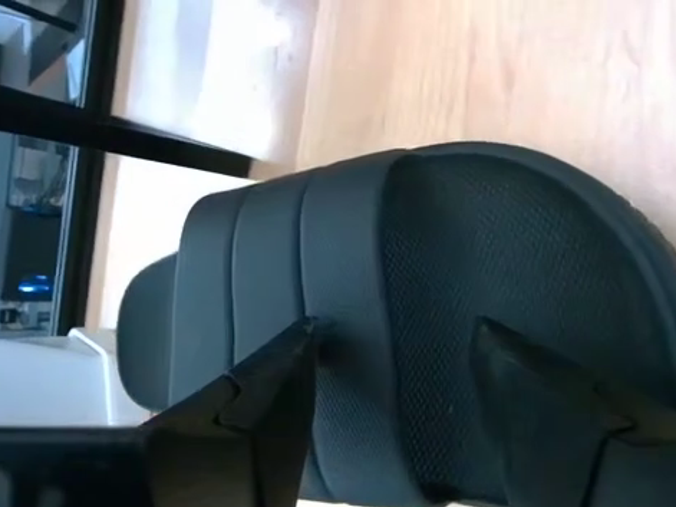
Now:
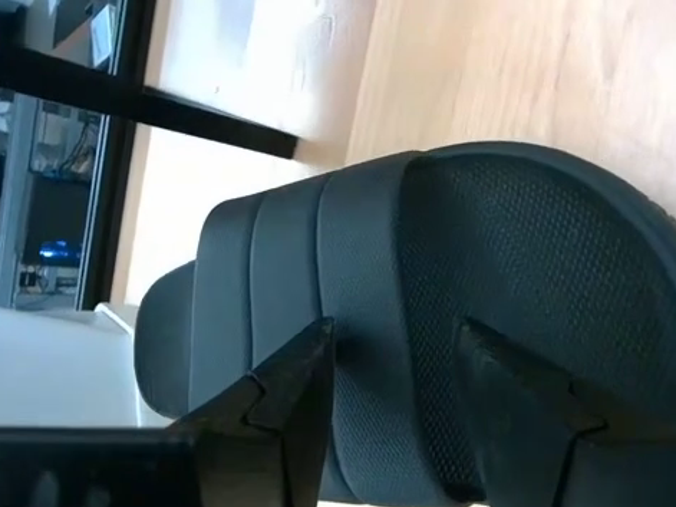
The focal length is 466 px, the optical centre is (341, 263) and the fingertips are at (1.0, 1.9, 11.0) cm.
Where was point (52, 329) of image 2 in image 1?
[24, 354]
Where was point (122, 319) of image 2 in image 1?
[96, 342]
